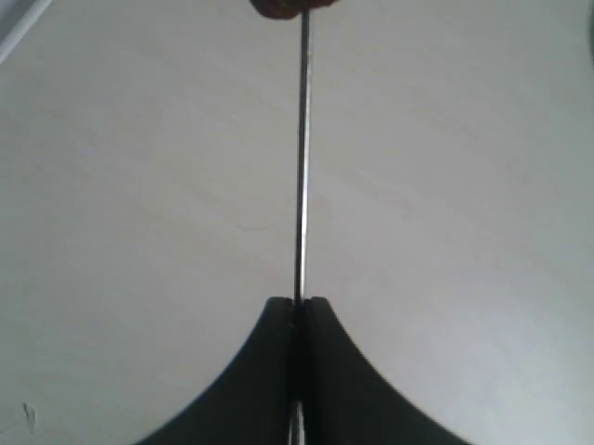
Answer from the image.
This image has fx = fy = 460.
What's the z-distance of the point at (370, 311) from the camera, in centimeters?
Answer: Roughly 35.0 centimeters.
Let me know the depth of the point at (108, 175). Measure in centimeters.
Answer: Roughly 30.2 centimeters.
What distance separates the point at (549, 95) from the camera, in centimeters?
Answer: Roughly 45.3 centimeters.
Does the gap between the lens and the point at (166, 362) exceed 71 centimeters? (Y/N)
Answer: N.
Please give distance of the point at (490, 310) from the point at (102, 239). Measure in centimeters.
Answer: Roughly 30.9 centimeters.
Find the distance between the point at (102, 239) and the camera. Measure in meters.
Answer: Roughly 0.294 meters.
